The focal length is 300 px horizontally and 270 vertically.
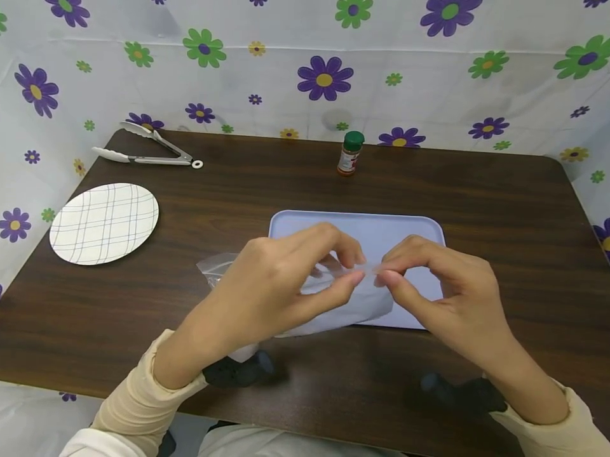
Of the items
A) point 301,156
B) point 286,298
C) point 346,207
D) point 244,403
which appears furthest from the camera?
point 301,156

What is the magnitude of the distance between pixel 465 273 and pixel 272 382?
333 mm

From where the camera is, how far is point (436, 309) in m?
0.212

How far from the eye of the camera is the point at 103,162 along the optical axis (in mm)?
628

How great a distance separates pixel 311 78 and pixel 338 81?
0.048 metres

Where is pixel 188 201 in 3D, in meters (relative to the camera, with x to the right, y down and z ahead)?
(-0.231, -0.060, 0.568)

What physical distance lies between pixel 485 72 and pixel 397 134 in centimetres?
18.2

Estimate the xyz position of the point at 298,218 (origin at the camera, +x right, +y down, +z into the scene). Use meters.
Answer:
(-0.011, -0.019, 0.514)

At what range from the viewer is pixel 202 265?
0.870ft

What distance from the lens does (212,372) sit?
244 millimetres

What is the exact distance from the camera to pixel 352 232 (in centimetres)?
50.1

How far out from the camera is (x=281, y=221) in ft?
1.696

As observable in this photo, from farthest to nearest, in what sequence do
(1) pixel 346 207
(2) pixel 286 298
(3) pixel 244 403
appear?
(1) pixel 346 207 > (3) pixel 244 403 > (2) pixel 286 298

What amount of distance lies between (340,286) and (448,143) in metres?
0.595

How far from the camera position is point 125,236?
52.1 cm

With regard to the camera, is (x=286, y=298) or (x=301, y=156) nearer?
(x=286, y=298)

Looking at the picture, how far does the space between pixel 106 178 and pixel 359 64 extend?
55.7cm

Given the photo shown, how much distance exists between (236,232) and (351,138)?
0.938 feet

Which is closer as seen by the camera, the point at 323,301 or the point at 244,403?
the point at 323,301

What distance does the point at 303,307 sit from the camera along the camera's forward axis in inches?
7.72

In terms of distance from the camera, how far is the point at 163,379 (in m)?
0.223

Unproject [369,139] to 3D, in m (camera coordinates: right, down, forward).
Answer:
(0.142, -0.220, 0.669)
